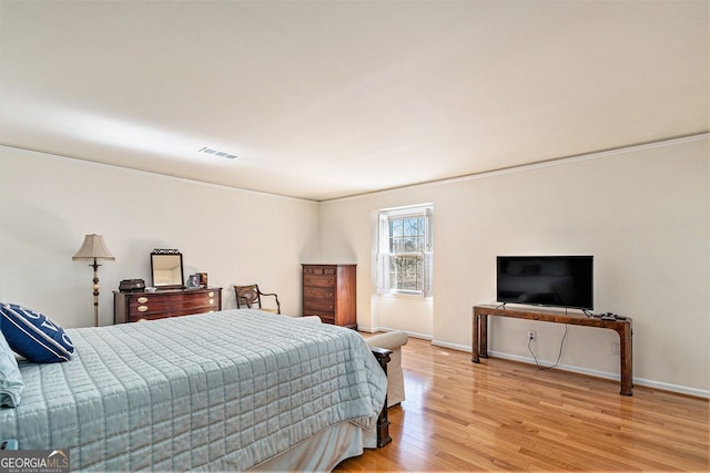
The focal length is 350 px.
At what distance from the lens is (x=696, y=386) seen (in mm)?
3303

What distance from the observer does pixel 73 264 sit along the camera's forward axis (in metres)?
4.03

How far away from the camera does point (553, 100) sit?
8.38ft

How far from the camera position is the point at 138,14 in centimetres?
167

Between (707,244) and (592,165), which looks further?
(592,165)

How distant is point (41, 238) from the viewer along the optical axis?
3811 mm

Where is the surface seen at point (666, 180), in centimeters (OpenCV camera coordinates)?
(308, -56, 347)

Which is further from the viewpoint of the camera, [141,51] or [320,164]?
[320,164]

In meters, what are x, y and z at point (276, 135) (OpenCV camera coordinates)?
(-0.73, -0.94, 3.28)

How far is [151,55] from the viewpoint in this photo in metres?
2.01

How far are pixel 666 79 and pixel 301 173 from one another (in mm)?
3641

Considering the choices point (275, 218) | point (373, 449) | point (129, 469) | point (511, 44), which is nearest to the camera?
point (129, 469)

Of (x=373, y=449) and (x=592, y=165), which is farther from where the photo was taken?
(x=592, y=165)

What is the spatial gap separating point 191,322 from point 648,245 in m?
4.36

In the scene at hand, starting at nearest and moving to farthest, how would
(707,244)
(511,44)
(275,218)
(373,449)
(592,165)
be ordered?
(511,44), (373,449), (707,244), (592,165), (275,218)

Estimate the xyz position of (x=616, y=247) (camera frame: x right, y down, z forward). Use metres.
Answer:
(2.78, 0.12, 3.74)

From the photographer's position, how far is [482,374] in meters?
3.88

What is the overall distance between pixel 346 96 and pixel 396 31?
2.54 ft

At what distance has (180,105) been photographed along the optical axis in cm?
265

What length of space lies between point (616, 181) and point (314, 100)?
3.32 metres

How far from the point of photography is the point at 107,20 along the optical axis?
1.71m

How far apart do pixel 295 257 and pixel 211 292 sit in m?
2.00

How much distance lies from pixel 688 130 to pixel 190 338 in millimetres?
4482
